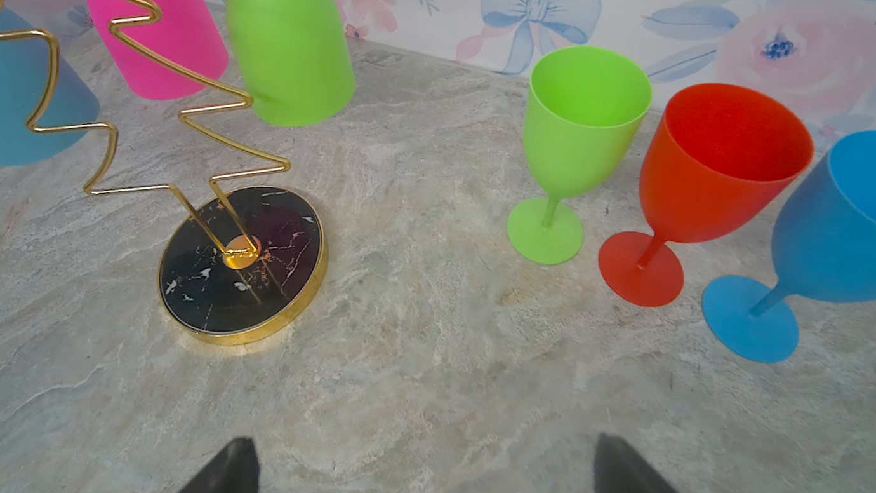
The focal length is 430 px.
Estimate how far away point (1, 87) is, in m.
0.276
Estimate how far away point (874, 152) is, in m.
0.266
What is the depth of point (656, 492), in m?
0.072
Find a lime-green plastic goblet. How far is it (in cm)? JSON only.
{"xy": [591, 91], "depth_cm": 33.2}
